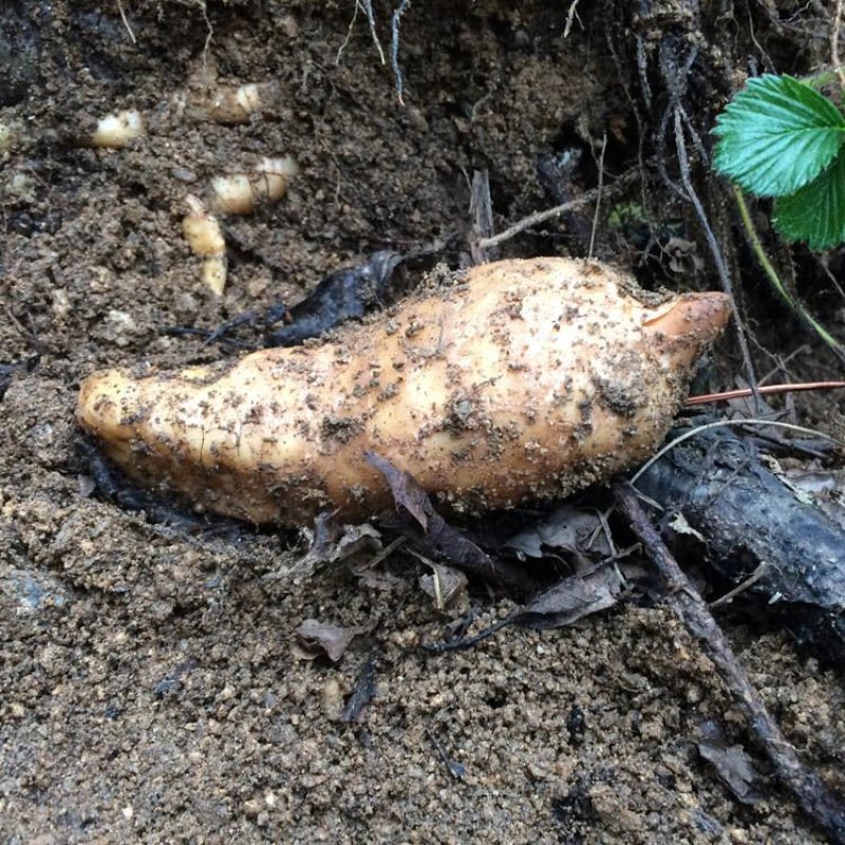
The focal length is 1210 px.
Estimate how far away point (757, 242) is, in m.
0.311
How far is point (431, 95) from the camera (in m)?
0.318
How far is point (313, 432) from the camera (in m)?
0.273
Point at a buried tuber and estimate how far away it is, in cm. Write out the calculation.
Position in the image: (421, 400)
Endpoints: (110, 453), (723, 326)
Span in pixels = √((723 - 110)² + (453 - 326)²) = 626 px
Actual span ≈ 13.7 cm
Distance from the camera = focal length × actual span / span in pixels = 1210 × 13.7 / 626 = 26.5 cm
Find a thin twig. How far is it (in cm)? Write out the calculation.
Position in the image: (713, 248)
Endpoints: (675, 109), (757, 405)
Span in pixels = √((757 - 675)² + (405 - 109)²) = 307 px
Actual span ≈ 7.3 cm
Distance from the camera = focal length × actual span / span in pixels = 1210 × 7.3 / 307 = 28.8 cm
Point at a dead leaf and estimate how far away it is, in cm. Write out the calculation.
Position in the image: (444, 532)
Endpoints: (368, 458), (528, 587)
Span in pixels = √((528 - 368)² + (587 - 458)²) = 206 px
Actual span ≈ 4.5 cm
Distance from the camera = focal length × actual span / span in pixels = 1210 × 4.5 / 206 = 26.4 cm
